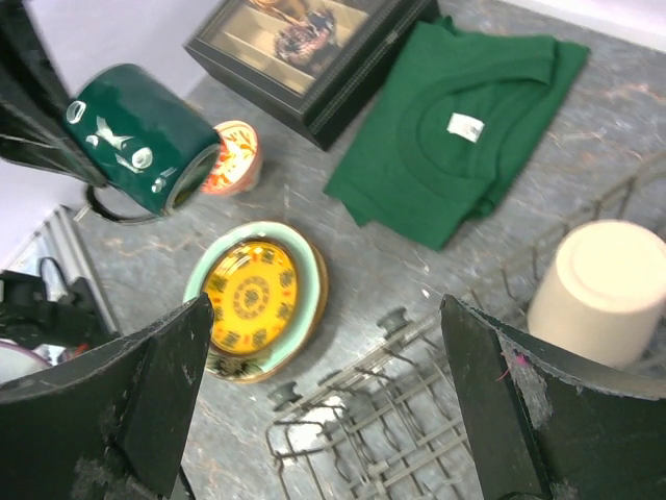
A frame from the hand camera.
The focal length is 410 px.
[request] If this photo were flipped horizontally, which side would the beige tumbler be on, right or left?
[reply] left
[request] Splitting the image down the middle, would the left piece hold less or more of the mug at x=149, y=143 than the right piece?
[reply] more
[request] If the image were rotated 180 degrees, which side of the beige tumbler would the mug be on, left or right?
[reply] right
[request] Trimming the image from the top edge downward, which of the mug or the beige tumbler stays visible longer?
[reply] the beige tumbler
